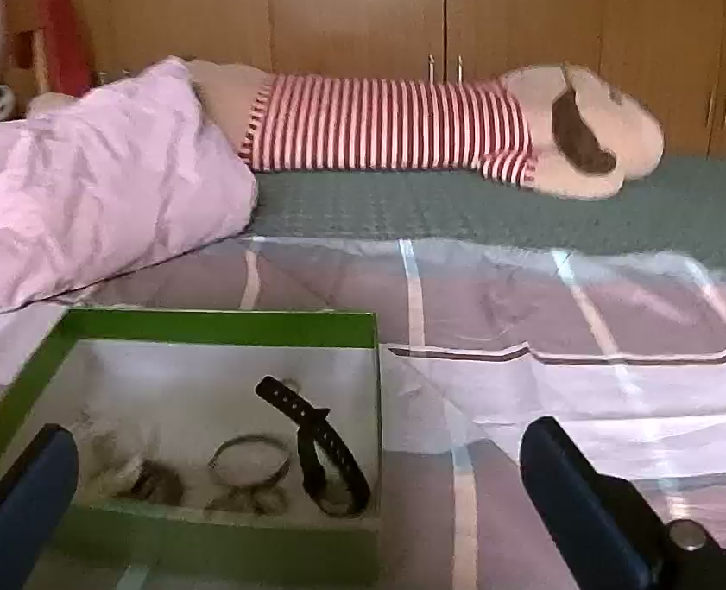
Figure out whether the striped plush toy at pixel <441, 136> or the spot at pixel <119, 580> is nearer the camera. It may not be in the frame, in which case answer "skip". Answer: The spot at pixel <119, 580>.
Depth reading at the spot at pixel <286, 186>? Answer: 875 millimeters.
